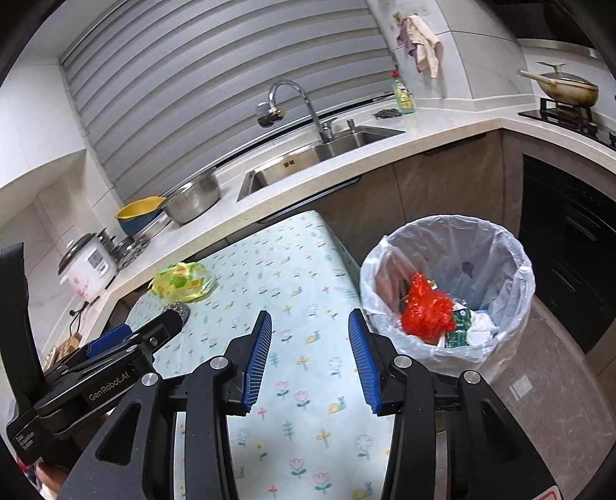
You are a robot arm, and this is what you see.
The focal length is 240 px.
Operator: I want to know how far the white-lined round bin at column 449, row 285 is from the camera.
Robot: The depth of the white-lined round bin at column 449, row 285 is 17.2 inches.
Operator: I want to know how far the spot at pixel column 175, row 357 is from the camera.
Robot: The depth of the spot at pixel column 175, row 357 is 14.0 inches.
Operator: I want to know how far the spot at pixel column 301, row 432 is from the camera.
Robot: The depth of the spot at pixel column 301, row 432 is 7.7 inches.
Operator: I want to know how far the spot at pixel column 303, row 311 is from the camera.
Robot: The depth of the spot at pixel column 303, row 311 is 13.0 inches.
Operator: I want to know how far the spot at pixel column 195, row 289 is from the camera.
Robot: The depth of the spot at pixel column 195, row 289 is 18.2 inches.
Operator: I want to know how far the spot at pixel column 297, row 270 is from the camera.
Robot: The depth of the spot at pixel column 297, row 270 is 16.2 inches.
